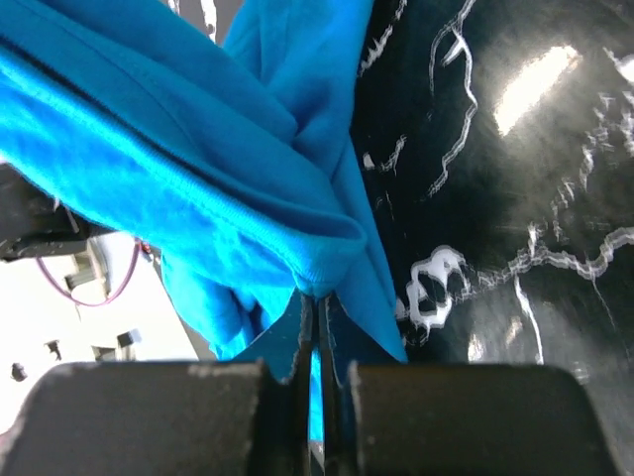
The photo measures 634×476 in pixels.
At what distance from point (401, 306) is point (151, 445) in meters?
0.162

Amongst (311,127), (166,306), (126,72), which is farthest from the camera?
(166,306)

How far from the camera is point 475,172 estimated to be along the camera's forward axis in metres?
0.137

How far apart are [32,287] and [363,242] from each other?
2.482 meters

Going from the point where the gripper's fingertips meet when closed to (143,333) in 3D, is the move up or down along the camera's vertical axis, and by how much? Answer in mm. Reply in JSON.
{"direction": "down", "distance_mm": 140}

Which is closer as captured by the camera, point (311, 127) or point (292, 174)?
point (292, 174)

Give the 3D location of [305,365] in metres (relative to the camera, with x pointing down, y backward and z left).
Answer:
(0.024, -0.076, 0.003)

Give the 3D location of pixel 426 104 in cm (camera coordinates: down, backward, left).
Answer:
(-5.1, -14.4, -3.9)

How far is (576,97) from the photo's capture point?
0.108m

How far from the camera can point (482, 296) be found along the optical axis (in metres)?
0.148

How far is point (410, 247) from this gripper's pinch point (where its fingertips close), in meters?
0.048

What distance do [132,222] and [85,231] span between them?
303 mm

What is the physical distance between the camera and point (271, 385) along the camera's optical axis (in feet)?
0.131

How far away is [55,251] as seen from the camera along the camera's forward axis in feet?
1.258

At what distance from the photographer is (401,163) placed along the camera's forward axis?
0.526 feet

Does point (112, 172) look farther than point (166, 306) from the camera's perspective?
No

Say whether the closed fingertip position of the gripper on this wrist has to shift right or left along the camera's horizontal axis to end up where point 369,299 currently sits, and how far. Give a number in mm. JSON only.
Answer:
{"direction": "right", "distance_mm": 21}

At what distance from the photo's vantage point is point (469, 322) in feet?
0.512

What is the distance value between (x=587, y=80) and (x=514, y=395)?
0.109 meters

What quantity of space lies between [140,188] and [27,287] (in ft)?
8.035

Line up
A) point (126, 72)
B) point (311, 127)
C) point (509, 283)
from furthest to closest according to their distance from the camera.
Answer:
1. point (311, 127)
2. point (509, 283)
3. point (126, 72)

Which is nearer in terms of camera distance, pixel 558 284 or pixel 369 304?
pixel 558 284

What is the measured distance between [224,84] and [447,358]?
14.7 centimetres

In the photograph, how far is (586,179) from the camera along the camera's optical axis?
112 millimetres

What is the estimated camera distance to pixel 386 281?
169mm

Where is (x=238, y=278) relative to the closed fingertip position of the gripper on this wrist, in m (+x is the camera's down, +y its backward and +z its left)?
(-0.006, 0.000, 0.030)

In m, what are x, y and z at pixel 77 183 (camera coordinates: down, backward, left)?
(-0.020, -0.132, 0.084)
